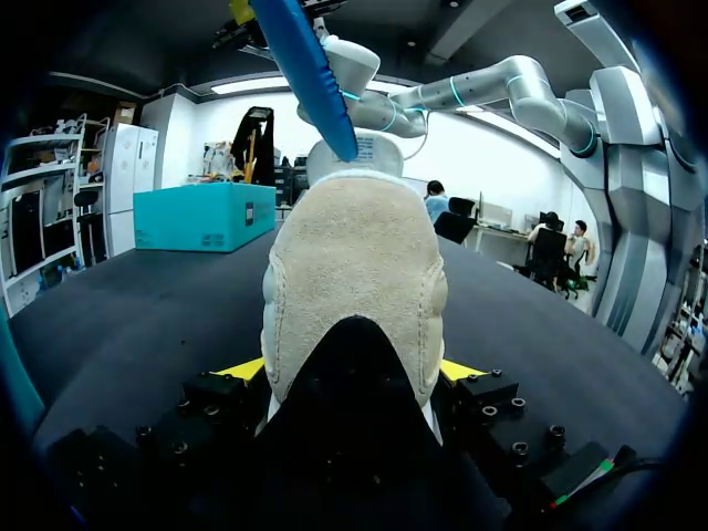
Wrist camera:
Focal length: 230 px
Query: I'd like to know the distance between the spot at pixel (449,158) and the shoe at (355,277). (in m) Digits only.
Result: 3.69
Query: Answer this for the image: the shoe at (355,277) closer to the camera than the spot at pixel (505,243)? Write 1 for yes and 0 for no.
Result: 1
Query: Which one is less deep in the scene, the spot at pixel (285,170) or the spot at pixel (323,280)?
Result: spot at pixel (323,280)
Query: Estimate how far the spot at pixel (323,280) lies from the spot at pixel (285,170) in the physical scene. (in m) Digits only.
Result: 2.86
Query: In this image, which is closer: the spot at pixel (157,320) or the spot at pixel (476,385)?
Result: spot at pixel (476,385)
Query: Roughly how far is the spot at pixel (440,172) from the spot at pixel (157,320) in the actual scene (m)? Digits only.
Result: 3.61
